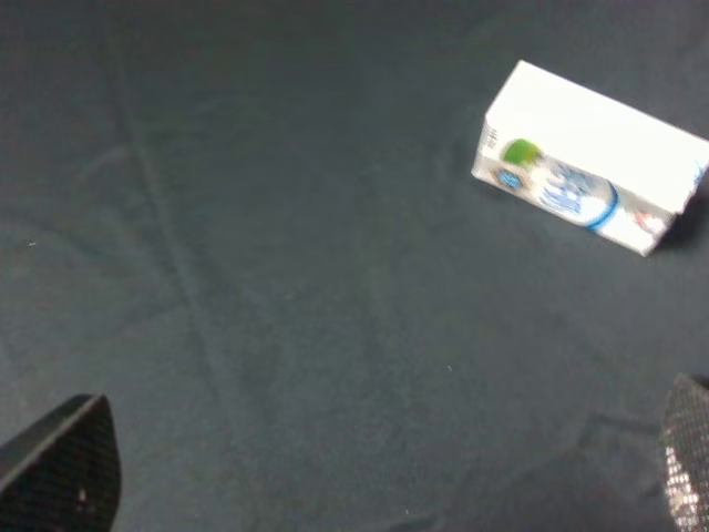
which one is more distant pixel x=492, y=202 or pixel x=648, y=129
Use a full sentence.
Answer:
Of pixel x=492, y=202 and pixel x=648, y=129, the more distant from the viewpoint is pixel x=492, y=202.
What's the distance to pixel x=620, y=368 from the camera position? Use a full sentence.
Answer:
Relative to the camera, pixel x=620, y=368 sits at a depth of 35.8 cm.
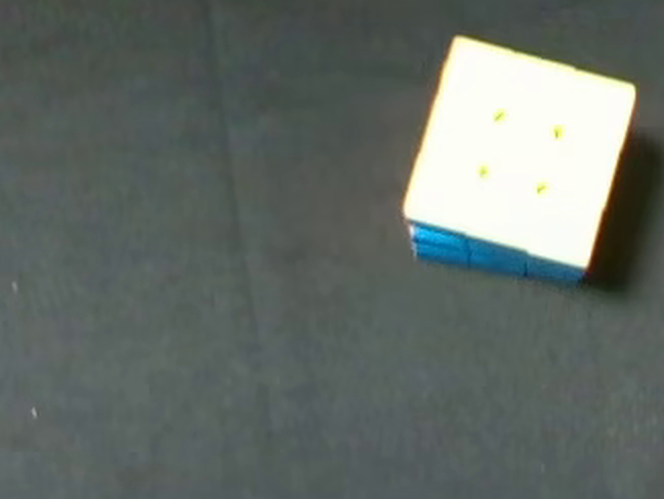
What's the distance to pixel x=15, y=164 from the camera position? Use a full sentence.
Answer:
Relative to the camera, pixel x=15, y=164 sits at a depth of 42.6 cm.
